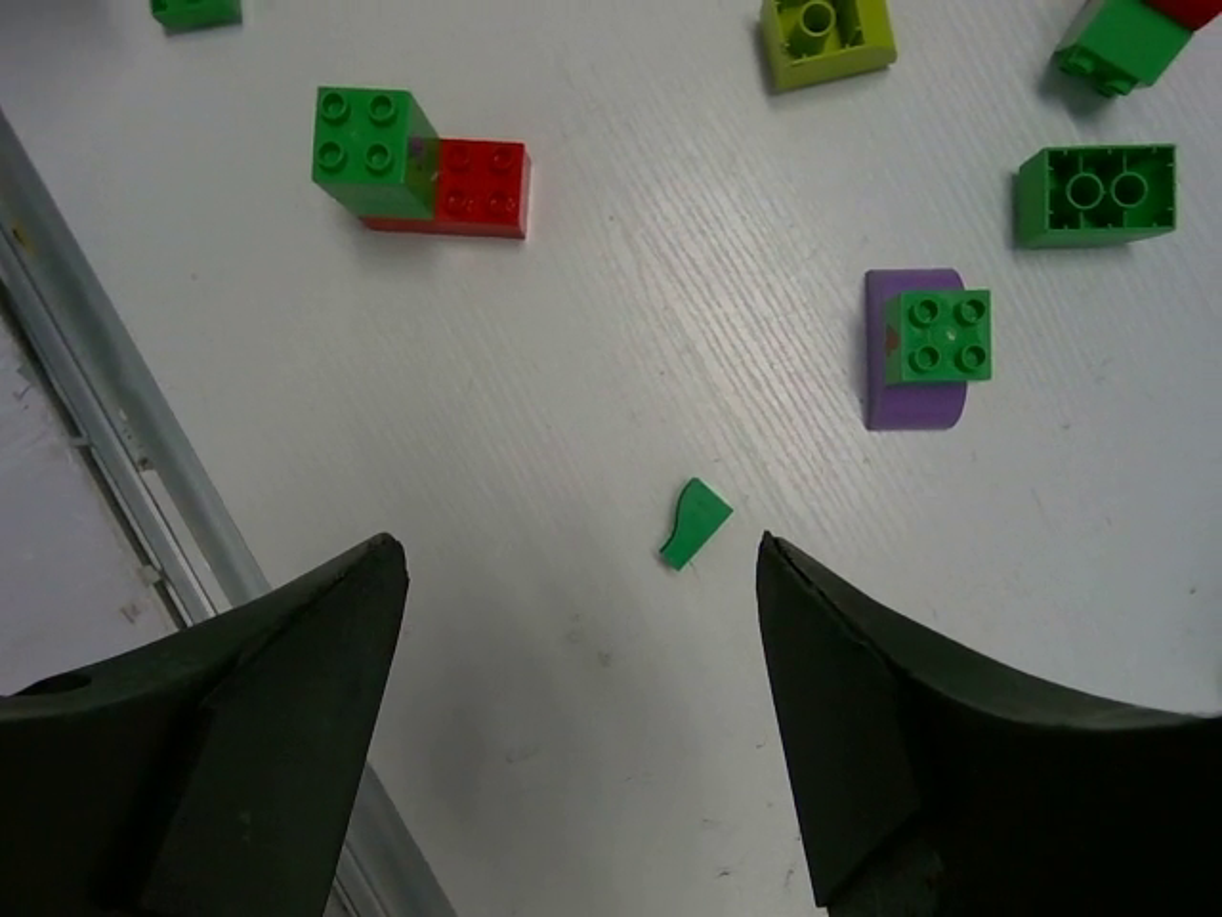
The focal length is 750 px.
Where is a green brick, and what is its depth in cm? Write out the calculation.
Pixel: (1083, 195)
Edge pixels: (1094, 148), (1097, 246)
Span in pixels = √((1097 - 1094)² + (246 - 148)²) = 98 px
True span ≈ 3.5 cm
Depth = focal length · true span / span in pixels = 750 · 3.5 / 98 = 26.8 cm
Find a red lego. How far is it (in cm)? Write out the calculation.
Pixel: (485, 172)
Edge pixels: (443, 234), (448, 141)
Span in pixels = √((448 - 443)² + (234 - 141)²) = 93 px
True span ≈ 3.4 cm
Depth = focal length · true span / span in pixels = 750 · 3.4 / 93 = 27.4 cm
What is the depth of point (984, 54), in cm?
29.3
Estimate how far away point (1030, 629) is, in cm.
29.6
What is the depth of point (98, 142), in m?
0.31
